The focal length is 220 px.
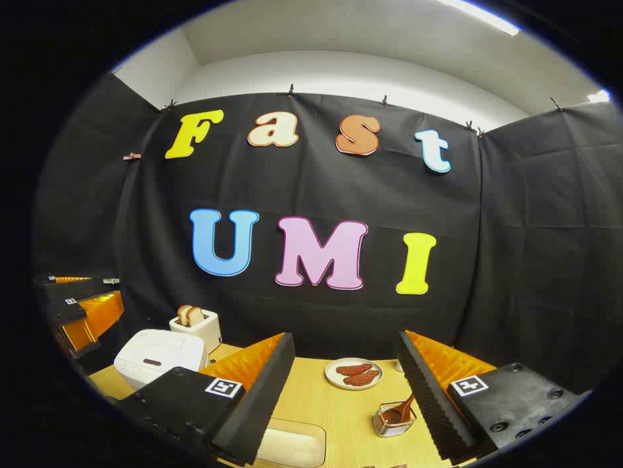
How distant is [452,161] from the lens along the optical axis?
86.2cm

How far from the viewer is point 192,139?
0.82 m

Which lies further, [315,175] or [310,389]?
[315,175]

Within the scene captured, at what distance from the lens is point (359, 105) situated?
0.89 metres

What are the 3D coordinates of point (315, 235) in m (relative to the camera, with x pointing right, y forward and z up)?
(0.014, 0.843, -0.005)

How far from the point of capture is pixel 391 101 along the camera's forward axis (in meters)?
0.92

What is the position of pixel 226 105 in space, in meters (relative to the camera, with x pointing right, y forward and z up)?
(-0.484, 0.856, 0.758)

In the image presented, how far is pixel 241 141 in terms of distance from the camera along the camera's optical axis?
0.86 metres

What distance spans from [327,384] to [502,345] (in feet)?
2.64

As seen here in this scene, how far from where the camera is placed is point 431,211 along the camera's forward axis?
0.84 meters

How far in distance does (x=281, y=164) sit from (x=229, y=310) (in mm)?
751

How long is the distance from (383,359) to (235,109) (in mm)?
1589

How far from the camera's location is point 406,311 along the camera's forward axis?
0.82 metres

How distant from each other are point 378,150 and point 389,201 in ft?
0.93

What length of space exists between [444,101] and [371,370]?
1745 mm

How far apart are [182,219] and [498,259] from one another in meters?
1.47

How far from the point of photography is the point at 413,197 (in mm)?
847

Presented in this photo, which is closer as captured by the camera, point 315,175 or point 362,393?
point 362,393

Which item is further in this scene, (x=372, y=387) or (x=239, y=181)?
(x=239, y=181)

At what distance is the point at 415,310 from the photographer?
817mm

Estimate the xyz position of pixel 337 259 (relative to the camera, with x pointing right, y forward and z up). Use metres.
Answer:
(0.104, 0.837, -0.116)
